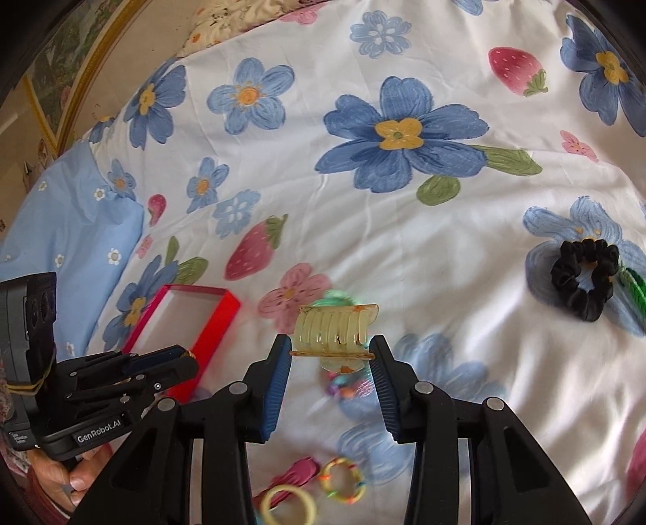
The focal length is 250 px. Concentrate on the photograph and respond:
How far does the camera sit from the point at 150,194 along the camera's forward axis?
1.889ft

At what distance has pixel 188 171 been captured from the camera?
499 mm

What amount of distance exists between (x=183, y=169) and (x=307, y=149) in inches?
13.10

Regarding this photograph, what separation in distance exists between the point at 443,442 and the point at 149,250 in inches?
27.93

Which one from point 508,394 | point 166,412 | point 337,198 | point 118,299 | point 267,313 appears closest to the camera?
point 166,412

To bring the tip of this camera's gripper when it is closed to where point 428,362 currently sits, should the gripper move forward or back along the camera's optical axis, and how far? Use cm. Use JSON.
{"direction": "forward", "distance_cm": 2.1}

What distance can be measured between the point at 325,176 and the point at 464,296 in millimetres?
279

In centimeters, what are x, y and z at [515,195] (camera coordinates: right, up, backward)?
(20.2, 8.7, -20.0)

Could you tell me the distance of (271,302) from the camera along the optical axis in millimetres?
256

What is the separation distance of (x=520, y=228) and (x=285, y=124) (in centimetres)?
41.7

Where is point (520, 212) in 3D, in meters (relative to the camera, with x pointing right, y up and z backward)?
(0.192, 0.064, -0.188)

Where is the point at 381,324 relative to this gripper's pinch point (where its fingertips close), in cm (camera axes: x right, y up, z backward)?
(4.0, 0.0, -5.5)

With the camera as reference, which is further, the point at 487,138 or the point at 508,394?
the point at 487,138

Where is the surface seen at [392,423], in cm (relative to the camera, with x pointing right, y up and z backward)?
(2.2, -5.0, -7.3)

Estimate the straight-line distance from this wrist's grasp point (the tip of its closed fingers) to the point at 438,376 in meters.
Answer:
0.08

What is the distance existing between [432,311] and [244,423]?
0.15 meters

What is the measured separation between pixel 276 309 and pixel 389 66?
1.414 feet

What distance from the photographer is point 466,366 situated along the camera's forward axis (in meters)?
0.14

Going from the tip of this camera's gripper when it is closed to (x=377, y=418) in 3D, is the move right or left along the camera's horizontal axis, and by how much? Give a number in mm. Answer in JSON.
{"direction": "right", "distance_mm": 31}

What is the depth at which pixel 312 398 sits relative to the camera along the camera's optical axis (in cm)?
16.9

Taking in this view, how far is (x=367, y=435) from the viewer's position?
0.444ft

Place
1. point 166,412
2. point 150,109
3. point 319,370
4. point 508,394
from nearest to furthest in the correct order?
point 166,412 < point 508,394 < point 319,370 < point 150,109

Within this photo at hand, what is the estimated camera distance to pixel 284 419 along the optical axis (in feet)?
0.54

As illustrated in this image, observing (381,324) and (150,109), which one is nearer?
(381,324)

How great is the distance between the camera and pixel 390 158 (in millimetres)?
326

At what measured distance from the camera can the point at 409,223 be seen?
0.760 feet

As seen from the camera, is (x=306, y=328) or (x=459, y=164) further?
(x=459, y=164)
